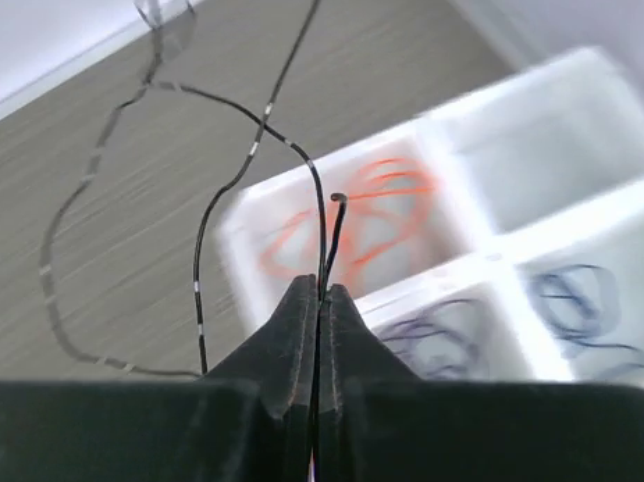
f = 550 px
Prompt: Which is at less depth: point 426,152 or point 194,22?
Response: point 426,152

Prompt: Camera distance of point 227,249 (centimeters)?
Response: 44.1

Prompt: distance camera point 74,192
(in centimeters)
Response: 52.3

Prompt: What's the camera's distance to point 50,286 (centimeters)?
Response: 49.6

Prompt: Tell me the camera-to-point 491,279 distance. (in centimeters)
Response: 36.0

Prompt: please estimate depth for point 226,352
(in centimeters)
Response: 45.3

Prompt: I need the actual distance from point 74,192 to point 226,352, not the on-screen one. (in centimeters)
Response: 22.2

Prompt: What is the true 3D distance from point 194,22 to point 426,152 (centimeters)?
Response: 31.6

